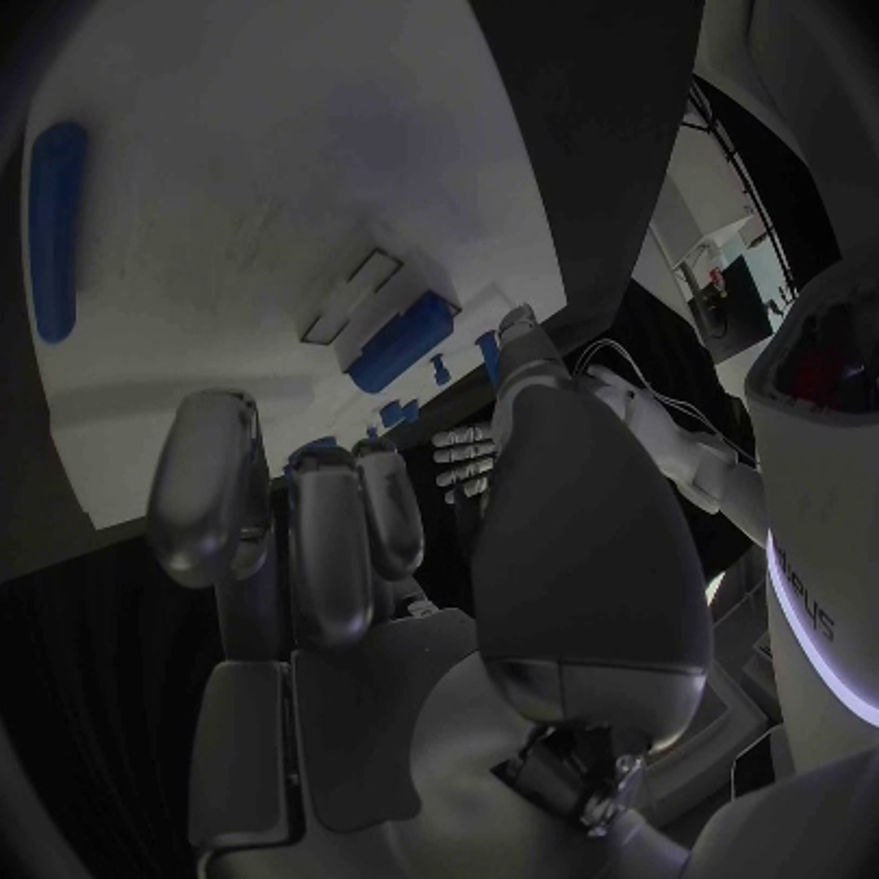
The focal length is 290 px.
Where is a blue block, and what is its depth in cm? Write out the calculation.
Position in the image: (404, 339)
Edges: (354, 382), (448, 305)
Apparent size = sqrt((448 - 354)^2 + (382 - 305)^2) = 122 px
Real size: about 6.4 cm
Distance from the camera = focal length * real size / apparent size = 290 * 6.4 / 122 = 15.2 cm
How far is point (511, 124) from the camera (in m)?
0.090
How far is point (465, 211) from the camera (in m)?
0.125
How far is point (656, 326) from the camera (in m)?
1.116
